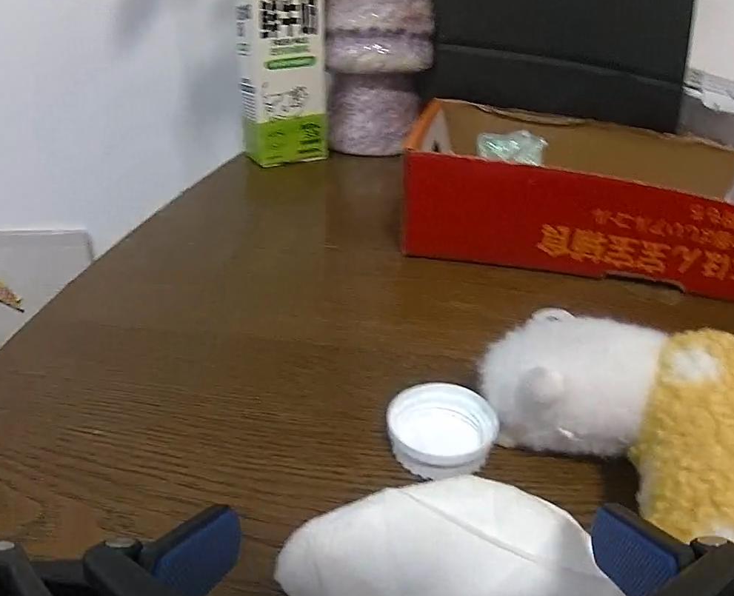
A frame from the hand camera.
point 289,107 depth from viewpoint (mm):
537
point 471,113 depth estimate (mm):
519
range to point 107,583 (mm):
74
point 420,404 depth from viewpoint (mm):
211
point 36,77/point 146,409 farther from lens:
point 36,77
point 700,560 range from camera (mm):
77
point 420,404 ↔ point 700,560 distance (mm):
140
